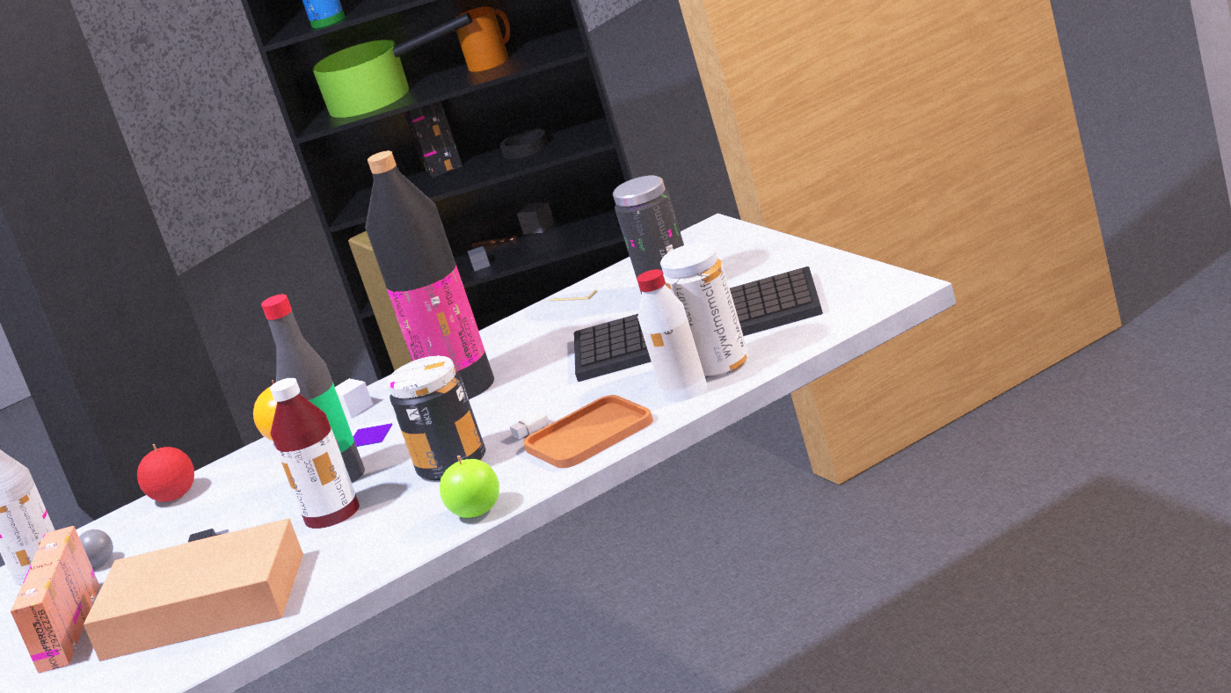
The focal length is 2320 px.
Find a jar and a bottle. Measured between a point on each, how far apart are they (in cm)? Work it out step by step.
Jar: pixel (707, 307), depth: about 261.2 cm
Bottle: pixel (669, 339), depth: about 258.9 cm
Difference across the image: about 5.7 cm
Depth difference = 261.2 - 258.9 = 2.3 cm
Straight-line distance = sqrt(difference across the image^2 + depth difference^2) = sqrt(5.7^2 + 2.3^2) = 6.1 cm
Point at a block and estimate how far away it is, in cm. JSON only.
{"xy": [353, 397], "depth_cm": 285.1}
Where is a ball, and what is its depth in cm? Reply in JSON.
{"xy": [97, 546], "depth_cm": 264.2}
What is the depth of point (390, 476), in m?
2.661
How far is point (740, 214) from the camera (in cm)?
369.8
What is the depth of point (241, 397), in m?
4.973
